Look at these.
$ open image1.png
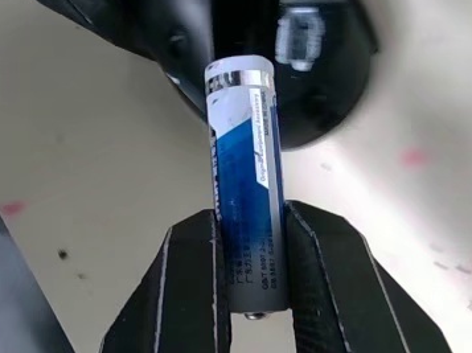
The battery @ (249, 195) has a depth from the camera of 9.1 cm.
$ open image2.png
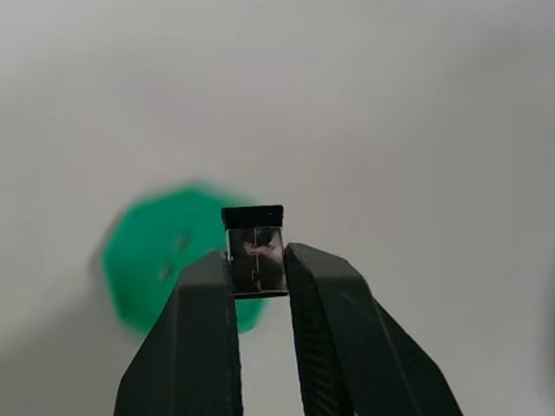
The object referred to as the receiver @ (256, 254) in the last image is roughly 1.9 cm long.
